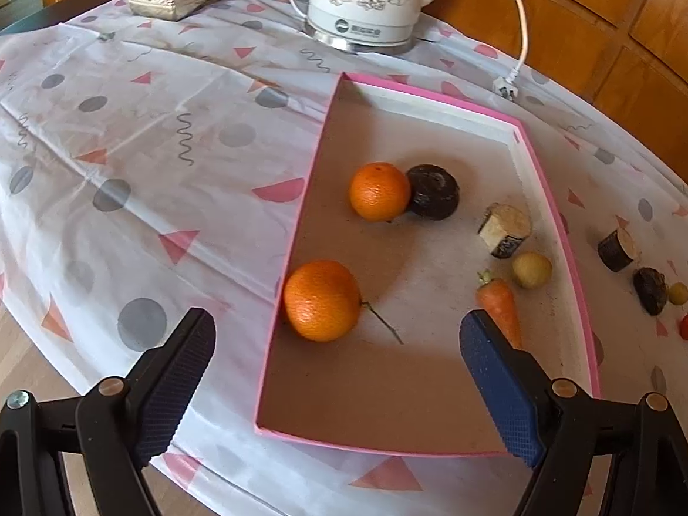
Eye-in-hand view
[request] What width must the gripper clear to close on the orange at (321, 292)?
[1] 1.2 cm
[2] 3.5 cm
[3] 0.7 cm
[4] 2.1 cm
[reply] 2
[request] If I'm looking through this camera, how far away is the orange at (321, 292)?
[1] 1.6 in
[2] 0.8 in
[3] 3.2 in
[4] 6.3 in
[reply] 4
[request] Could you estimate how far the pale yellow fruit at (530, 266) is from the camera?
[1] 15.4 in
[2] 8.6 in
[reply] 2
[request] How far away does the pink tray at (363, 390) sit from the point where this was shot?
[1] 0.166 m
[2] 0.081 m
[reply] 1
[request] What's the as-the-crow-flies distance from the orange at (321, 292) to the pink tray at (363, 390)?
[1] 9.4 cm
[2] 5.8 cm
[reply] 2
